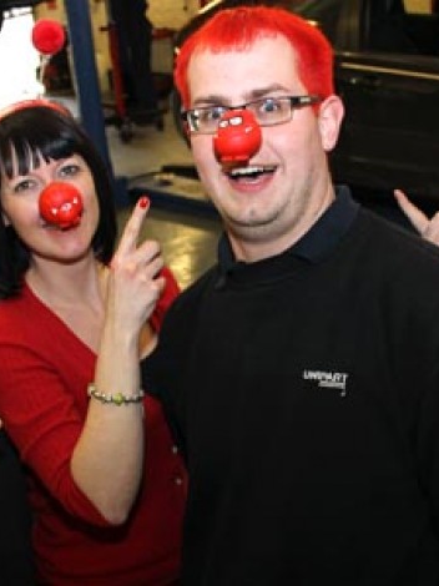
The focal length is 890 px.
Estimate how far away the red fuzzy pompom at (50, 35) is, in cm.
223.0
